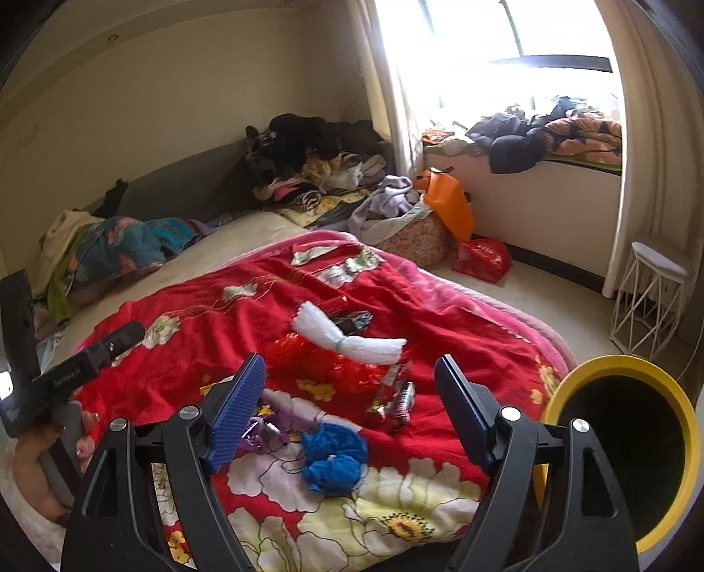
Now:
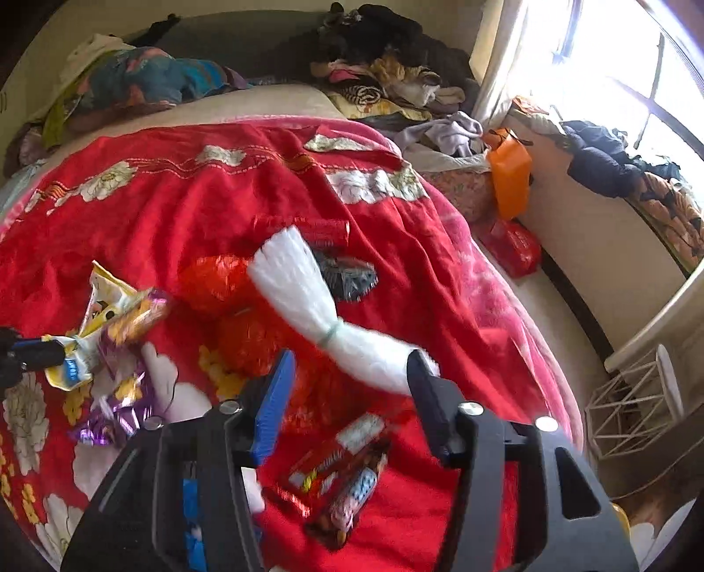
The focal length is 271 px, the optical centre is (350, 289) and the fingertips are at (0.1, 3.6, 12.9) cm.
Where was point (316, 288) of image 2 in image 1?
[326, 324]
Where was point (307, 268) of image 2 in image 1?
[318, 315]
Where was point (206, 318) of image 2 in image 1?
[292, 366]
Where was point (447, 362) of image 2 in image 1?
[425, 333]
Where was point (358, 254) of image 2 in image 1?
[356, 309]
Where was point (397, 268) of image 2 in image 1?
[380, 305]
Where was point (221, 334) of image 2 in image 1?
[304, 369]
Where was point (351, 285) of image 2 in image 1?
[359, 323]
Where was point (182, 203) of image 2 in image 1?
[238, 326]
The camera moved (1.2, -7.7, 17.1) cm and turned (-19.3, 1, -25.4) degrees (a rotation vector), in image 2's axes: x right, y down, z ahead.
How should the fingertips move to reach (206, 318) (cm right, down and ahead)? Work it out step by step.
Match in image 1: (292, 366)
Lens distortion: too large to triangulate
Estimated depth: about 17.0 cm
Right of the camera: about -10.1 cm
Down from the camera: about 2.1 cm
From the fingertips = (right, down, depth) - fingertips = (-10.1, 2.1, 17.0) - (0.1, 3.6, 12.9) = (-10.2, -1.5, 4.1) cm
Between the fingers? no
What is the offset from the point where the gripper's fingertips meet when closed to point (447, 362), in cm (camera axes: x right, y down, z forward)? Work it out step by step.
Match in image 1: (425, 333)
Lens distortion: small
Corrected for the turn = (425, 333) rotated by (19.3, -1, 25.4) degrees = (413, 270)
Disparity in y = 270 - 362 = -92 px
Pixels from centre = 270 - 289 = -19 px
Depth = (focal length * move down - pixels from centre * move ahead) / disparity = (271 * (-7.7) - (-19) * 17.1) / (-92) = (-2086.7 - (-324.9)) / (-92) = -1761.8 / (-92) = 19.1 cm
Right of the camera: about 7.4 cm
Down from the camera: about 5.6 cm
From the fingertips = (right, down, depth) - fingertips = (7.4, 5.6, 19.1) - (0.1, 3.6, 12.9) = (7.3, 2.0, 6.2) cm
Between the fingers? no
